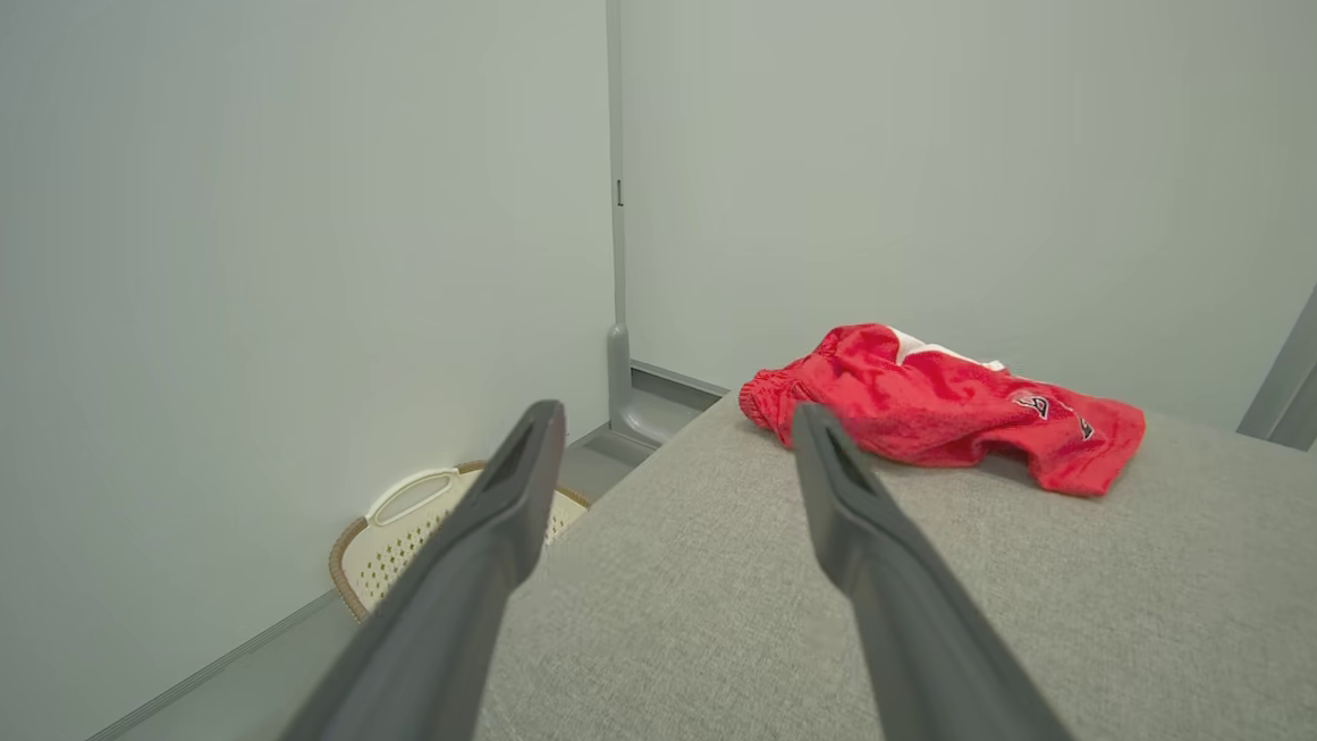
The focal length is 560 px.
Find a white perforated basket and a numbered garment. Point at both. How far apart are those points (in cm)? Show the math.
White perforated basket: pixel (374, 548), depth ≈ 61.1 cm
Numbered garment: pixel (935, 406), depth ≈ 35.4 cm
Gap across the image ≈ 51.9 cm
Depth gap = 61.1 − 35.4 = 25.7 cm
Straight-line distance = √(gap across the image² + depth gap²) = √(51.9² + 25.7²) = 57.9 cm
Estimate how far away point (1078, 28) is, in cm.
59.1
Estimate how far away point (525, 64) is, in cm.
59.7
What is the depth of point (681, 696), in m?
0.242
